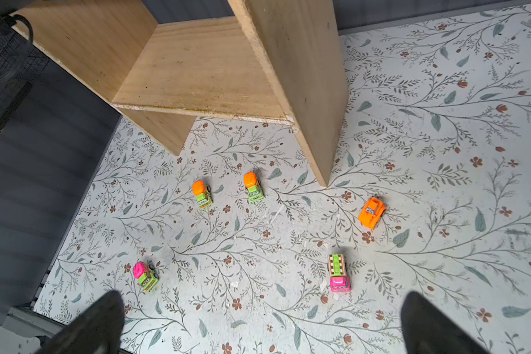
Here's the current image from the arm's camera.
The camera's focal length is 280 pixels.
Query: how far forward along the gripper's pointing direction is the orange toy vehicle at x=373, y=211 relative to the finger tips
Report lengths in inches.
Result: Approximately 11.5 in
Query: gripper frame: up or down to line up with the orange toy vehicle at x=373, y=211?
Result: Down
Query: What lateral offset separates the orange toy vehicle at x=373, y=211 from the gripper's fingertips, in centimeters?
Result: 18.0 cm to the right
